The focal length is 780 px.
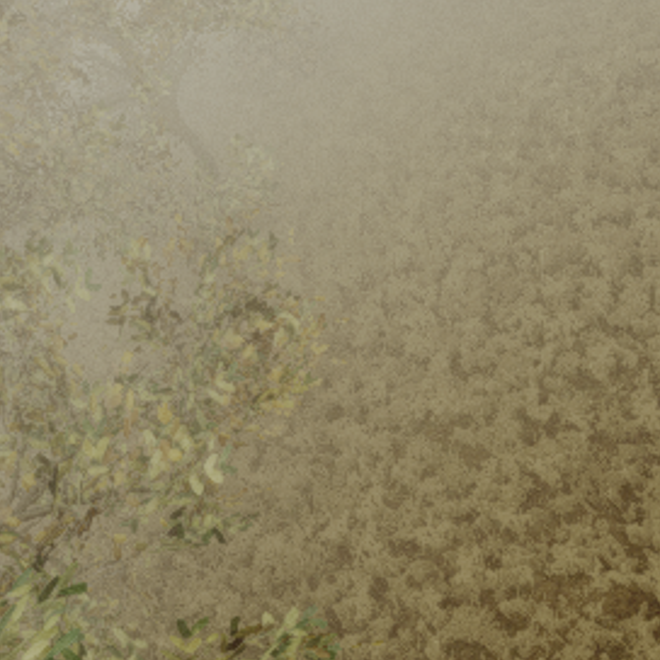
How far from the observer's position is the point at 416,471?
13.4 m

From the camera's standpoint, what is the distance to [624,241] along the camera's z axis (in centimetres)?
1443

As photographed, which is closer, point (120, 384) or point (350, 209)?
point (120, 384)

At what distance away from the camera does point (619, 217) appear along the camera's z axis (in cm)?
1511

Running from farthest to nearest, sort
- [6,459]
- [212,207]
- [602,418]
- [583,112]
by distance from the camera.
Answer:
1. [583,112]
2. [212,207]
3. [602,418]
4. [6,459]

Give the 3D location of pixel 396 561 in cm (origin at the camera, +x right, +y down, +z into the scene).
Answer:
(90, 329, 1245)

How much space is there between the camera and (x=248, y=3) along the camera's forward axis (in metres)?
13.8

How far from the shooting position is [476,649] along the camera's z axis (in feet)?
38.0

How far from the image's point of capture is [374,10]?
24.0 m

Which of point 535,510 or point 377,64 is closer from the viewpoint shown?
point 535,510

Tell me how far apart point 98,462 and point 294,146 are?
45.5 feet

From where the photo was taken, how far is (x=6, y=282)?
327 inches

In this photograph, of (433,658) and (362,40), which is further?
(362,40)

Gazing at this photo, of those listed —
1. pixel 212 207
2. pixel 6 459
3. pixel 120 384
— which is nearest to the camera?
pixel 6 459

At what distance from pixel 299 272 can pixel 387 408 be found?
4.67 meters

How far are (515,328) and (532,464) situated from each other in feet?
8.24

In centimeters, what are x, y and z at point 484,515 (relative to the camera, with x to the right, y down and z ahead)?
(219, 260, 1245)

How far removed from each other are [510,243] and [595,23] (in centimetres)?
737

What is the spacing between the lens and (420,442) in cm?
1360

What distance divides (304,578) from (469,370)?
4427mm

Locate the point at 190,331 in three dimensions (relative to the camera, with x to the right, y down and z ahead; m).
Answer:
(-1.88, -0.04, 10.31)

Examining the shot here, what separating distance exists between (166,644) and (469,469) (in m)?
5.46

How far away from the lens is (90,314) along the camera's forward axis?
19867mm
